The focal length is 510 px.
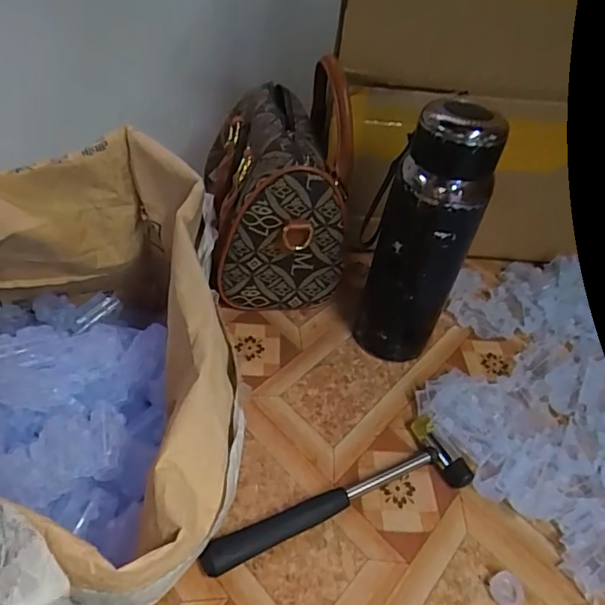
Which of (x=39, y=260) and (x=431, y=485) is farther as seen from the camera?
(x=39, y=260)

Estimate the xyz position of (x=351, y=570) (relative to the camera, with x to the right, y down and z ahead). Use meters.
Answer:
(0.033, 0.179, 0.341)

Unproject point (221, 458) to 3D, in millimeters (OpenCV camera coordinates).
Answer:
(-53, 101, 331)

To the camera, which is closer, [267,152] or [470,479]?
[470,479]

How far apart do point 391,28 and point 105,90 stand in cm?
83.2

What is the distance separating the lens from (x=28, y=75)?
106.1cm

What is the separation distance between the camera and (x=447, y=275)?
42.0 centimetres

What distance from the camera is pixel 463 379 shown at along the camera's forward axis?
45.5cm

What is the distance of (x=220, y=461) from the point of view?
0.329 m

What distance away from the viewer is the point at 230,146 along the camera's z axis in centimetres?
58.9

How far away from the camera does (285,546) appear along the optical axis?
348 millimetres

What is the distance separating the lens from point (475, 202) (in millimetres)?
381

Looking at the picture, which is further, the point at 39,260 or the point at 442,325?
the point at 39,260

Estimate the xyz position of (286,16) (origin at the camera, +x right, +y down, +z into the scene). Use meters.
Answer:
(-0.028, -0.491, 0.876)

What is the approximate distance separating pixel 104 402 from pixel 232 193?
0.825 ft

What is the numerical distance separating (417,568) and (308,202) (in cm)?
29.7

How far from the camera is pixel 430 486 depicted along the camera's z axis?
15.54 inches

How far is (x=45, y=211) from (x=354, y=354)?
41.0 centimetres

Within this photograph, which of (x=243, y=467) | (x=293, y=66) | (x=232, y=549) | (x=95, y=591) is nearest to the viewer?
(x=95, y=591)

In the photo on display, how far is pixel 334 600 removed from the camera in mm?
326

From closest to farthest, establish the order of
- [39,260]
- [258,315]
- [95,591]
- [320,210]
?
1. [95,591]
2. [320,210]
3. [258,315]
4. [39,260]

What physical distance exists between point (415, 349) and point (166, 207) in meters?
0.339

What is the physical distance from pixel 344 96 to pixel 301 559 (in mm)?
396
